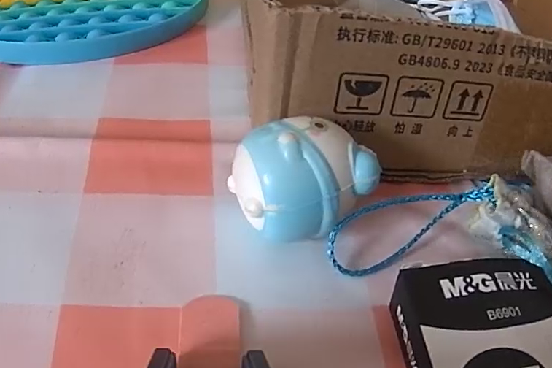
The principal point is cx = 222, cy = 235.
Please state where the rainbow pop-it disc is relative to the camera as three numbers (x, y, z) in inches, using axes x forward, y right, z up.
13.2, -3.4, 6.1

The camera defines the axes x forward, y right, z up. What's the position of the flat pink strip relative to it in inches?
6.7, 0.0, -1.7

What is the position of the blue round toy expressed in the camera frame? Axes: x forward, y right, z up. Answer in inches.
7.2, 1.2, 0.6

